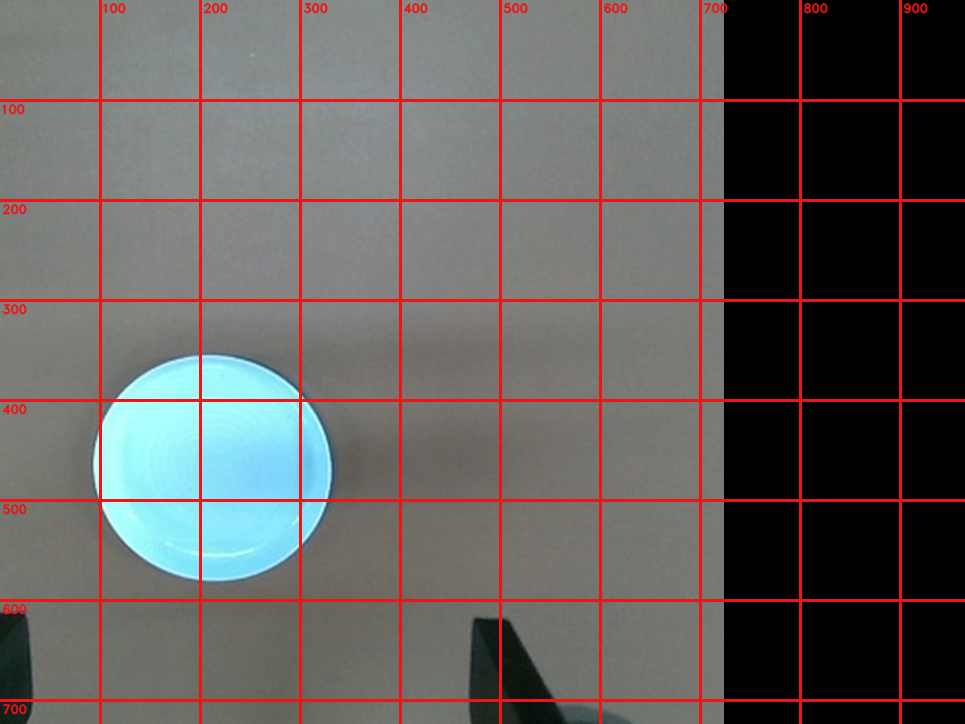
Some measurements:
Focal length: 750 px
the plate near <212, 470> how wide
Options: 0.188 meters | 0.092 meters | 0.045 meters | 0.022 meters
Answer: 0.188 meters
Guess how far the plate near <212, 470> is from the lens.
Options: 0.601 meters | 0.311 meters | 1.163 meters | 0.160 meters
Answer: 0.601 meters
